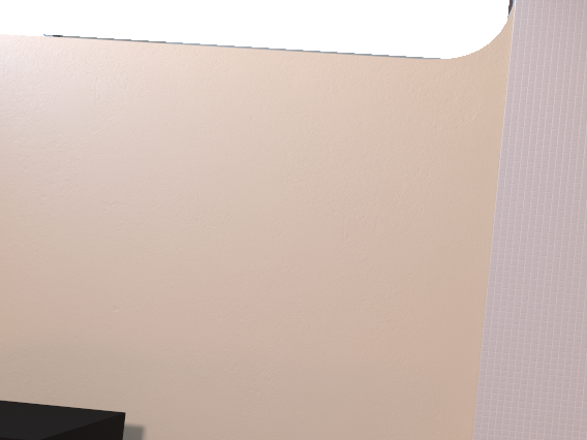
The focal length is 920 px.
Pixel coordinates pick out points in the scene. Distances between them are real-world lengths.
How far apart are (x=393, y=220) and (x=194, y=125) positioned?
0.70 m

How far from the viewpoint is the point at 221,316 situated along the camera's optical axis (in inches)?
112

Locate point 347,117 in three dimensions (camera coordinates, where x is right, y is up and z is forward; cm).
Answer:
(17, 32, 293)

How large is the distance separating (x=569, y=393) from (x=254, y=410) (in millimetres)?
953

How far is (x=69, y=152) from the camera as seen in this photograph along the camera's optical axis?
2939 mm

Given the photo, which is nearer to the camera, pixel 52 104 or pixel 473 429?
pixel 473 429

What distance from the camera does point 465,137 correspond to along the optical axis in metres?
2.91

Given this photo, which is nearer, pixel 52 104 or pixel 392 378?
pixel 392 378

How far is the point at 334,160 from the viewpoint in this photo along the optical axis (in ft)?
9.54

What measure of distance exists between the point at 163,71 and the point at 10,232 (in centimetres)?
71

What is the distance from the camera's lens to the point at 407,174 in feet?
9.49

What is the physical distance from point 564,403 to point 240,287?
3.42ft

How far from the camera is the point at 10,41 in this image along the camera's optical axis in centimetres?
302

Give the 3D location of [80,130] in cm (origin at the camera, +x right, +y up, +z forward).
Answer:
(-69, 29, 295)

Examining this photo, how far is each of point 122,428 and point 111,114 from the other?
1043 millimetres

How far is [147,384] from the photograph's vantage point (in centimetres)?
281

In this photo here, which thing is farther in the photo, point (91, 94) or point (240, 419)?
point (91, 94)

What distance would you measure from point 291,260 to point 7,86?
1091 mm

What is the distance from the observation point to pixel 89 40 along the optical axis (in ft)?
9.88

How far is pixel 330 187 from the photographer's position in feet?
9.49

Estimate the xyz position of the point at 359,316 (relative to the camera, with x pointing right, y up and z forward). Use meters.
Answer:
(0.20, -0.30, 2.82)
